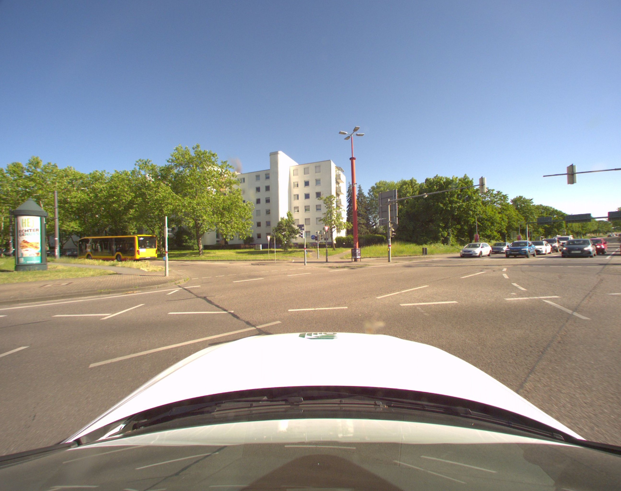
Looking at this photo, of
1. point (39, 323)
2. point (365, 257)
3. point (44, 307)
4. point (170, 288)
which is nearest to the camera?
point (39, 323)

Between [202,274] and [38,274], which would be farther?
[38,274]

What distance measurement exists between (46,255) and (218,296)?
766 inches

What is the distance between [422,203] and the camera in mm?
39566

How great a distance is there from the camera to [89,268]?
19.5 metres

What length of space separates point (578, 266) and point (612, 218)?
6671cm

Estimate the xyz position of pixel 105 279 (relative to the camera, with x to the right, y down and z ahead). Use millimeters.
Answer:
(-11488, 1933, 12750)

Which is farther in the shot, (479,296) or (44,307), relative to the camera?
(44,307)

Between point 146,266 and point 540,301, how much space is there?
22989 millimetres

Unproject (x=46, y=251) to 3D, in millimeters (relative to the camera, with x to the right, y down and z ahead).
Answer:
(-20327, 521, 17579)

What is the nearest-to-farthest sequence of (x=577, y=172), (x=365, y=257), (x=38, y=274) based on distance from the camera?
(x=577, y=172)
(x=38, y=274)
(x=365, y=257)

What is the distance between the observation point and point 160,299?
308 inches

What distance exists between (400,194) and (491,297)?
57889 mm

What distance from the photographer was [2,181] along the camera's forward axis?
32.3m

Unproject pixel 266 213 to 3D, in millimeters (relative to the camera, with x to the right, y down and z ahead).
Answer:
(-11463, -7269, 55127)

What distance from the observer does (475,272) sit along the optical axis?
1165cm

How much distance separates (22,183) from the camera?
33.6 metres

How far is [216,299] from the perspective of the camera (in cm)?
744

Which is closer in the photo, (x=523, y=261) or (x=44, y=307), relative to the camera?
(x=44, y=307)

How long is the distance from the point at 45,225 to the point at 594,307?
29412mm

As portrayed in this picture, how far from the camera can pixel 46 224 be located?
58.0 ft

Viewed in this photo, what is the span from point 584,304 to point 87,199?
48.8m

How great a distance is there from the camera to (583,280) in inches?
331
